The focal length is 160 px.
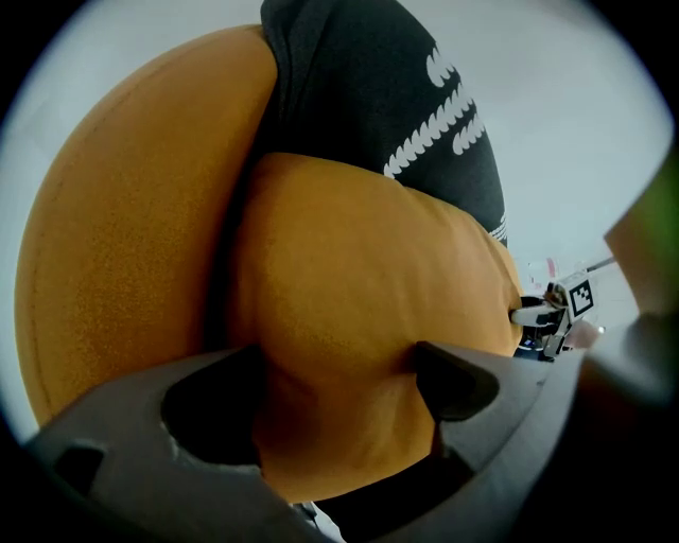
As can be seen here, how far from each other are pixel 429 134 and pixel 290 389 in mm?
342

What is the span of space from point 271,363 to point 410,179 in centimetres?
34.3

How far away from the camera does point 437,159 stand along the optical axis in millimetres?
226

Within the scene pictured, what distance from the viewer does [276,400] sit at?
3.56 inches

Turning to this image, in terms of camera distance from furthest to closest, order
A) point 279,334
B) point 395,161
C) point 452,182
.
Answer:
point 452,182 → point 395,161 → point 279,334

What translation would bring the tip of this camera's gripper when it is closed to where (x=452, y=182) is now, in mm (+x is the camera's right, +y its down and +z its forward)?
(227, -236, 161)

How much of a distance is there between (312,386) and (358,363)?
2.9 cm

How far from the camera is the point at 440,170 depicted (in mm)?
245

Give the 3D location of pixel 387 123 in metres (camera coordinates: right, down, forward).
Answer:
(0.065, -0.201, 0.169)

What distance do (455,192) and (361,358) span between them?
39.6cm

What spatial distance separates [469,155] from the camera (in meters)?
0.21

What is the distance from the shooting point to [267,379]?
0.316 feet

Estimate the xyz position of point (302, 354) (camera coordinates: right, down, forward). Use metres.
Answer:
(-0.021, 0.047, 0.081)

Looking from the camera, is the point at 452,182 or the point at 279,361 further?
the point at 452,182

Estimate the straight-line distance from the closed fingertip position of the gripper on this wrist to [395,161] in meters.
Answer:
0.28

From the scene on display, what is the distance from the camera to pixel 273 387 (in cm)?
9.4

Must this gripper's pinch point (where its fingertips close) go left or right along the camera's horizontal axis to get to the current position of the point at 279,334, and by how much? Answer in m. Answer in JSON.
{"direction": "left", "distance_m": 0.042}

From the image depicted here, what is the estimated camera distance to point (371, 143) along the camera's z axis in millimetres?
195

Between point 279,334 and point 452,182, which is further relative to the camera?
point 452,182

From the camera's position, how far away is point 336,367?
82 millimetres

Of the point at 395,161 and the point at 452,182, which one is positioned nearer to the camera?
the point at 395,161

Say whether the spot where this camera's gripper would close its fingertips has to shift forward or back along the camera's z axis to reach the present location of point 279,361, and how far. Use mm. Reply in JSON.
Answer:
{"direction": "back", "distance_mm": 24}

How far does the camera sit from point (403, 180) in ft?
0.88

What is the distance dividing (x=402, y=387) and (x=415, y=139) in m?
0.32

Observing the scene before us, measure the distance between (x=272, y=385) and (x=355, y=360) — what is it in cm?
6.6

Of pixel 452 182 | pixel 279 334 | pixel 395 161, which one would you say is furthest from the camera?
pixel 452 182

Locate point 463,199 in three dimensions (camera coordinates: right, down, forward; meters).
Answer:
(0.299, -0.171, 0.316)
